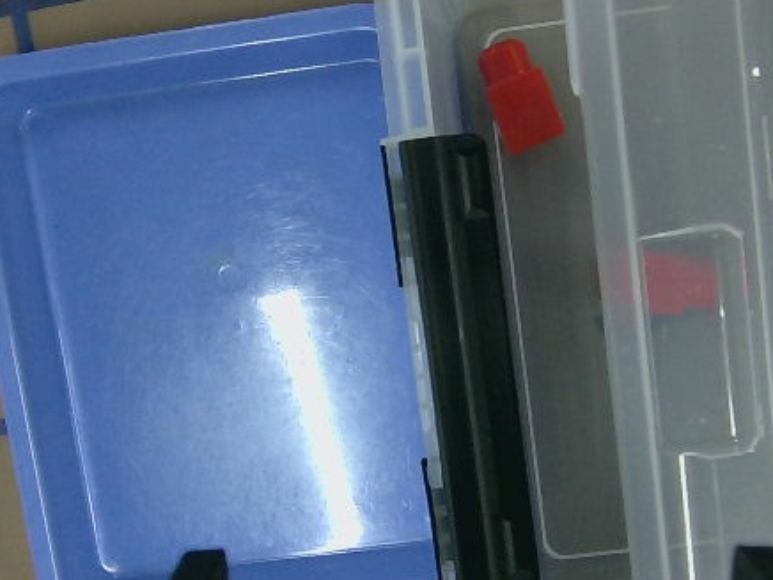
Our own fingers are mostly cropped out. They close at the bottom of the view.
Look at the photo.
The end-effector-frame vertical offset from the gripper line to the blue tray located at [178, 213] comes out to 5.1 centimeters up.
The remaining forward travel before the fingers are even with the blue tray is 32.1 centimeters.
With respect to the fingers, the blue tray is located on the left.
